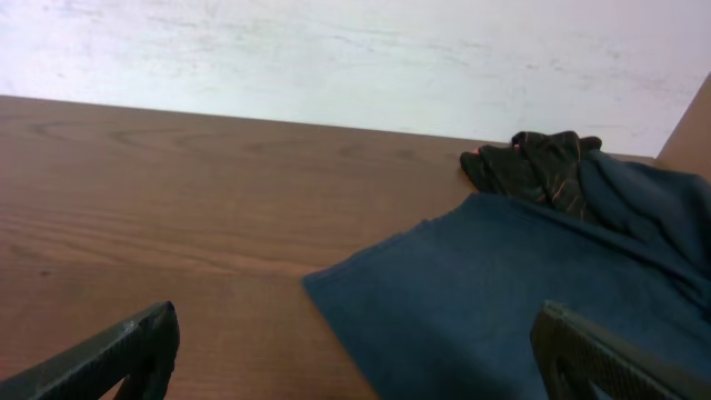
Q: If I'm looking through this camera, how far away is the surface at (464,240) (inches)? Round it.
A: 15 inches
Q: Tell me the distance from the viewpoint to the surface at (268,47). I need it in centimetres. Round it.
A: 54 centimetres
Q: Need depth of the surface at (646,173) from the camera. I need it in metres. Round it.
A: 0.46 metres
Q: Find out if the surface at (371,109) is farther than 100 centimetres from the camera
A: No
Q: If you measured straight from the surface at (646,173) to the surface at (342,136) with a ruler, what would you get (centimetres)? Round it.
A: 42 centimetres
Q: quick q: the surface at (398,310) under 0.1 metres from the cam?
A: No
